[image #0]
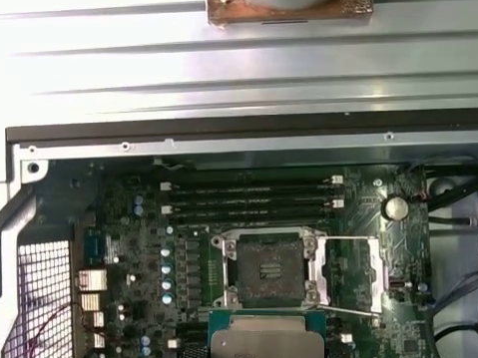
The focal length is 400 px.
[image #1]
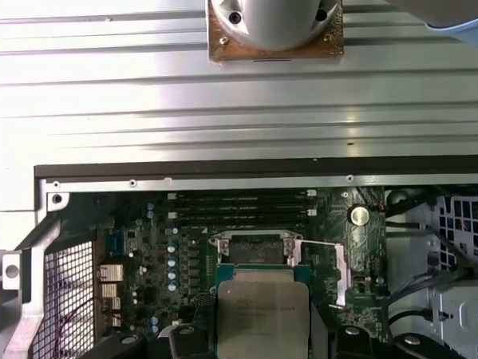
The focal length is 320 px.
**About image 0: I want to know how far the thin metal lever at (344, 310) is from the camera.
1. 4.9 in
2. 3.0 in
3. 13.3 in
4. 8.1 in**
3

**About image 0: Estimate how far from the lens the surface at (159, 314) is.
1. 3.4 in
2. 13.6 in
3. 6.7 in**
2

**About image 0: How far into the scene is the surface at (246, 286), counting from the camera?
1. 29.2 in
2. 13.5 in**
2

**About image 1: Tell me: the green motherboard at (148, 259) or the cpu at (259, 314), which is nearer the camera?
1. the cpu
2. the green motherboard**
1

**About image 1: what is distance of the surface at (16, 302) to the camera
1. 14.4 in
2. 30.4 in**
1

